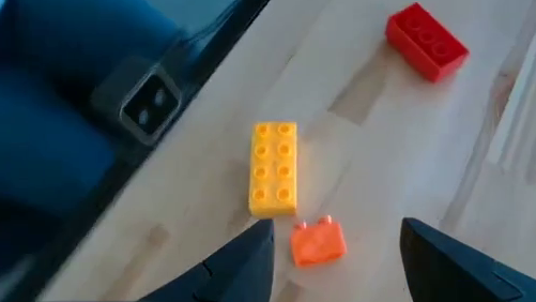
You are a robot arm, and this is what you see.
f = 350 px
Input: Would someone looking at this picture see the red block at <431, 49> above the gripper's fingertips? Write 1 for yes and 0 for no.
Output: 1.
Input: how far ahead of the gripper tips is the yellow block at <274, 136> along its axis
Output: 15 cm.
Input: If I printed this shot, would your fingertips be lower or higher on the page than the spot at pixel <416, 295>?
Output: In the shot, the fingertips appear higher than the spot at pixel <416, 295>.
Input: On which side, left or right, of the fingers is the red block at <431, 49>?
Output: Right for the red block at <431, 49>.
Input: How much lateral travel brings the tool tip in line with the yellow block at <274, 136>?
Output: Should be 4 cm to the left.
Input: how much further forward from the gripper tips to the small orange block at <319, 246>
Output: Close to 9 cm.
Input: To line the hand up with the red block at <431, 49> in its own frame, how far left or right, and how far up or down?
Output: Shift 9 cm to the right and 5 cm up.
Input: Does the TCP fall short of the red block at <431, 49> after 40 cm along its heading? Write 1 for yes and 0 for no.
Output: 0
